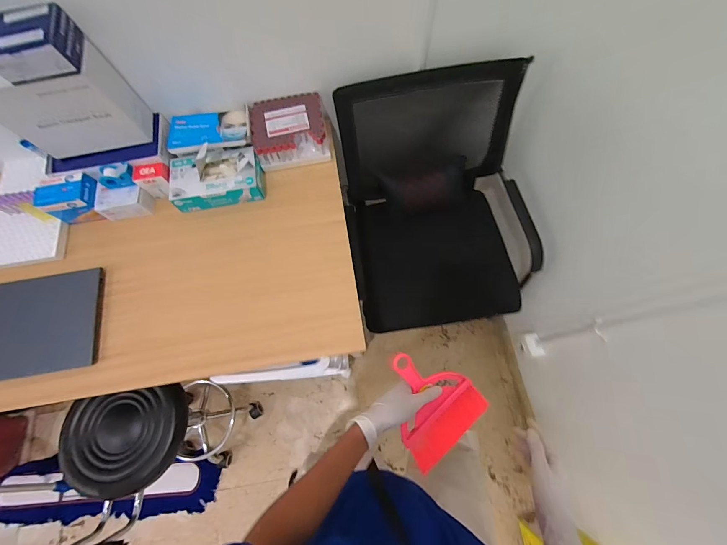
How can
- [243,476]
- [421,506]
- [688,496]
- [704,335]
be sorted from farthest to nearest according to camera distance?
[243,476] > [688,496] > [704,335] > [421,506]

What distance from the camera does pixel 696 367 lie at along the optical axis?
0.623 metres

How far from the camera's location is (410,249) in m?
0.976

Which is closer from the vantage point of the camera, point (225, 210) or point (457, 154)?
point (225, 210)

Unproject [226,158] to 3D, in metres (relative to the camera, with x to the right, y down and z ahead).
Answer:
(-0.305, -0.255, 0.713)

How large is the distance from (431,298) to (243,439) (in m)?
0.888

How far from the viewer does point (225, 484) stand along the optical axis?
46.03 inches

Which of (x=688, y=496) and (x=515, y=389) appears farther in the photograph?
(x=515, y=389)

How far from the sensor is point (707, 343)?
23.63 inches

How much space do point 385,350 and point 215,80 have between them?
3.369ft

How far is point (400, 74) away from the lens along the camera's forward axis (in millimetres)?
720

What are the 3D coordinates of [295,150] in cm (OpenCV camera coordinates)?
(-15.8, -28.3, 74.1)

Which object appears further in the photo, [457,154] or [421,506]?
[457,154]

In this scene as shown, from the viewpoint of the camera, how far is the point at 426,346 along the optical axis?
4.263ft

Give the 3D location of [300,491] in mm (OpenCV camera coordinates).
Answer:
(-81, 280, 408)

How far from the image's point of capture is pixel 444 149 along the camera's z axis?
0.896m

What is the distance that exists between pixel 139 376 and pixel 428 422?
0.621 metres

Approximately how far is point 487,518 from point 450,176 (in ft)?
2.691

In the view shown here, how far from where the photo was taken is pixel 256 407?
1.216 metres

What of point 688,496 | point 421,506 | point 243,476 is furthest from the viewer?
point 243,476

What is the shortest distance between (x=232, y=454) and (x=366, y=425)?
99.0 centimetres

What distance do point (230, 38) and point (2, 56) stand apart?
377mm

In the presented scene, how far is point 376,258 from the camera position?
0.948 m
